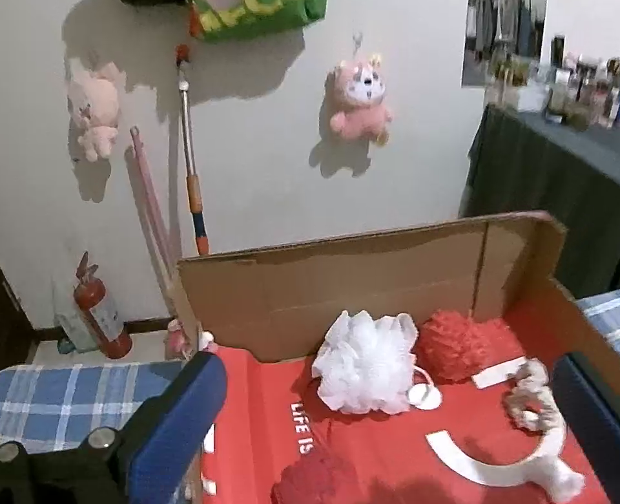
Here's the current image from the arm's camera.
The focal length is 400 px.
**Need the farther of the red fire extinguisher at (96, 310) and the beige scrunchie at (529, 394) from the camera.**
The red fire extinguisher

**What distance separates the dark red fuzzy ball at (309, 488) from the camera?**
About 10.3 inches

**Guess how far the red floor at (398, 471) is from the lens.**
About 11.4 inches

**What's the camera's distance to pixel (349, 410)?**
About 12.7 inches

